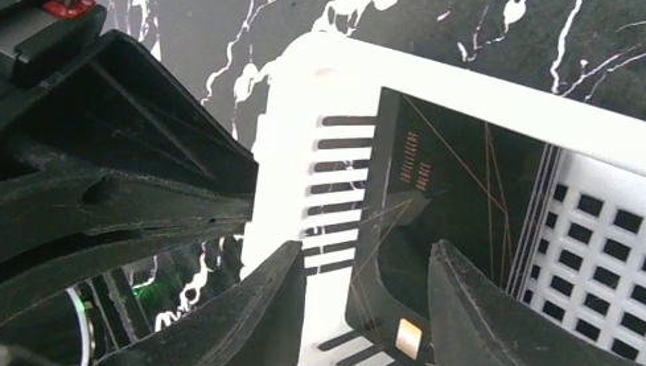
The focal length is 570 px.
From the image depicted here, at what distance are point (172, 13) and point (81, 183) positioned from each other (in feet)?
0.598

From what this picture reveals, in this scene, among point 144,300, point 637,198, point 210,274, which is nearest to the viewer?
point 637,198

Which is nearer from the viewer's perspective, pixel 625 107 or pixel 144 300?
pixel 625 107

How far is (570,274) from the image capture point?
0.138 metres

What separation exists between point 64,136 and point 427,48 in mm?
103

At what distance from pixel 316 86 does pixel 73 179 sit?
6.5 cm

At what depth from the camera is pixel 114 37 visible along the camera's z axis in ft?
0.574

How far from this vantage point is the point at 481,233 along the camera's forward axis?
0.491 feet

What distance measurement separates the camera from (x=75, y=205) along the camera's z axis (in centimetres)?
13.7

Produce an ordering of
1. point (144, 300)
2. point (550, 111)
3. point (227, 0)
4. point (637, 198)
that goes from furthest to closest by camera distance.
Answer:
point (144, 300), point (227, 0), point (637, 198), point (550, 111)

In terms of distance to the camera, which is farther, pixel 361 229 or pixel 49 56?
pixel 361 229

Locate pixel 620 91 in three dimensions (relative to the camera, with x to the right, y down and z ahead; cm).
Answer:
(7.0, -2.1, 12.9)

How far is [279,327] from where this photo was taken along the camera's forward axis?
10.6cm

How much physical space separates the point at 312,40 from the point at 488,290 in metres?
0.081

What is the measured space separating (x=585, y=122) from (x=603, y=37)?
0.050m

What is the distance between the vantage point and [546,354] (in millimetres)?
73

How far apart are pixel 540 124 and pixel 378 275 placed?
95 millimetres

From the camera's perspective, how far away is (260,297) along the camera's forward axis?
102 millimetres

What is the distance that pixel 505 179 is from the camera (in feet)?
0.468

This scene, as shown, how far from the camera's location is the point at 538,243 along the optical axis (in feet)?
0.470

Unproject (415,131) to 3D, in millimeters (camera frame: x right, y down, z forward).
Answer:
(27, -15, 162)

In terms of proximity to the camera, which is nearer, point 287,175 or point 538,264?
point 538,264

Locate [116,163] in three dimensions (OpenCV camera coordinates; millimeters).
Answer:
(-52, -5, 151)
